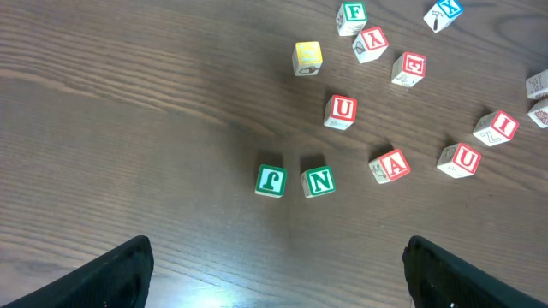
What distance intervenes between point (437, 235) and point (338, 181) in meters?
0.138

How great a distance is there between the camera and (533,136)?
383 millimetres

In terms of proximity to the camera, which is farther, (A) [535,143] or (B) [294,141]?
(A) [535,143]

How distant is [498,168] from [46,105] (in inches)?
22.75

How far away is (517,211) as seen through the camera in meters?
0.355

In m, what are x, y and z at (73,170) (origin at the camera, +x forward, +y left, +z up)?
(0.315, 0.231, -0.018)

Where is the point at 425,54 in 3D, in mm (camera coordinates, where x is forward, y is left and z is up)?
(398, -216, 145)

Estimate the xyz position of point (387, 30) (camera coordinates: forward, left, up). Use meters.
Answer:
(0.401, -0.163, 0.181)

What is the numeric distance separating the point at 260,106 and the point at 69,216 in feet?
0.822

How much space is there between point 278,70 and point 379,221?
0.230 m

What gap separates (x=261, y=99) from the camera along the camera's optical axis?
0.358 meters

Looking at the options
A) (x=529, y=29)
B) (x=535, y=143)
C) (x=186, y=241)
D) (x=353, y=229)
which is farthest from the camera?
(x=529, y=29)

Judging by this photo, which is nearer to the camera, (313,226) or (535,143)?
(313,226)

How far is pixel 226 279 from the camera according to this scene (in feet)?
1.000

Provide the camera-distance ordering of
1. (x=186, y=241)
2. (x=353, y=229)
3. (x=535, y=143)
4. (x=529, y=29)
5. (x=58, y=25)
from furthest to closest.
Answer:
1. (x=529, y=29)
2. (x=535, y=143)
3. (x=58, y=25)
4. (x=353, y=229)
5. (x=186, y=241)

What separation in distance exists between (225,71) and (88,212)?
231 mm

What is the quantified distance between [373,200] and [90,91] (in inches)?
14.70

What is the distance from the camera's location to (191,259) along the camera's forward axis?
0.306m

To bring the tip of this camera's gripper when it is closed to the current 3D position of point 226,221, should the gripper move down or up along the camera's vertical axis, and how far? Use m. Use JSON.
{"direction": "down", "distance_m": 0.042}

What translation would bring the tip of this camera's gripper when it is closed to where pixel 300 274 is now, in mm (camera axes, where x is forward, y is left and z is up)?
(218, -29, -101)

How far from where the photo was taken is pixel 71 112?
33.1 cm

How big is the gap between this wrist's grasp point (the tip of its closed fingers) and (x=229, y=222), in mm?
234

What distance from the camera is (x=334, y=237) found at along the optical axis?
0.326m

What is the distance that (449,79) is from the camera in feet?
1.285

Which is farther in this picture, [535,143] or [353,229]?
[535,143]

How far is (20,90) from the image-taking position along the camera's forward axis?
33.1cm

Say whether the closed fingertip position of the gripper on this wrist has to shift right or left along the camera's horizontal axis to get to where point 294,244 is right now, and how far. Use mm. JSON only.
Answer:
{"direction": "right", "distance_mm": 23}
